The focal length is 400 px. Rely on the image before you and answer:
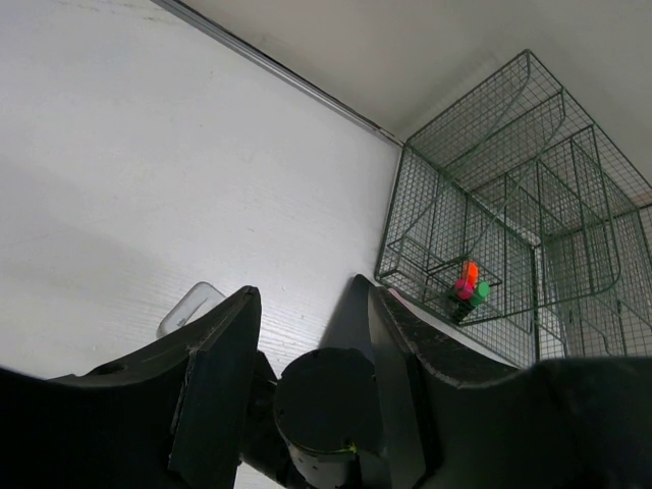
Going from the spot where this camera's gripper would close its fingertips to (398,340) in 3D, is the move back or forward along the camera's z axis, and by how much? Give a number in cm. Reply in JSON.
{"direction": "back", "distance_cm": 5.9}

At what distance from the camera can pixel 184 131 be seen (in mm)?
487

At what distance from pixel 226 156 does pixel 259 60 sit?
0.627 ft

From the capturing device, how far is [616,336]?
0.787 meters

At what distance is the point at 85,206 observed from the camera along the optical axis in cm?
39.2

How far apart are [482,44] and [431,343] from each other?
602 mm

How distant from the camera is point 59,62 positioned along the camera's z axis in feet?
1.409

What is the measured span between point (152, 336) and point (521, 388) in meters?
0.399

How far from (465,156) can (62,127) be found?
24.34 inches

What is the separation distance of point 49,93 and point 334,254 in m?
0.371

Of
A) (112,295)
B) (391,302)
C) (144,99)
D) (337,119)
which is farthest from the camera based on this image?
(337,119)

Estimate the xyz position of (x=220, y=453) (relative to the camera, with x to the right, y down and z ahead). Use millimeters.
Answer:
(-26, 48, 94)

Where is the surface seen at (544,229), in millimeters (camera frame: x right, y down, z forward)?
(470, -45, 865)

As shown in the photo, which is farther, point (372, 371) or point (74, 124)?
point (74, 124)

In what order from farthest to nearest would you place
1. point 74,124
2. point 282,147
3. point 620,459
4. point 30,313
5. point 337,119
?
point 337,119 → point 282,147 → point 74,124 → point 30,313 → point 620,459

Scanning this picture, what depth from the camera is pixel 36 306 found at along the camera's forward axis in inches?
13.39

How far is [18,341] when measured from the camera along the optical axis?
1.066 ft

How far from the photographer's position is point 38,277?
34.8cm

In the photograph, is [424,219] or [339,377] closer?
[339,377]

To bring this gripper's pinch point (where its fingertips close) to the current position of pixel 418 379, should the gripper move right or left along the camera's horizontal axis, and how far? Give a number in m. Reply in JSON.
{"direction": "right", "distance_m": 0.021}

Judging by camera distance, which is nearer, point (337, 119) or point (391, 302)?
point (391, 302)

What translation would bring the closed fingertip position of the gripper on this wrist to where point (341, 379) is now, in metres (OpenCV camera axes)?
(0.012, 0.052, 0.062)

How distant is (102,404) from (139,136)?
18.53 inches

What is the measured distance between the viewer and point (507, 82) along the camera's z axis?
0.607 meters

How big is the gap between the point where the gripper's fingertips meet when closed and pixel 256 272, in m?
0.333

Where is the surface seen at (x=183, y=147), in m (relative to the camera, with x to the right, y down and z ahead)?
(-0.175, -0.124, 0.478)

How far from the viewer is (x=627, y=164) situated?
72.6 cm
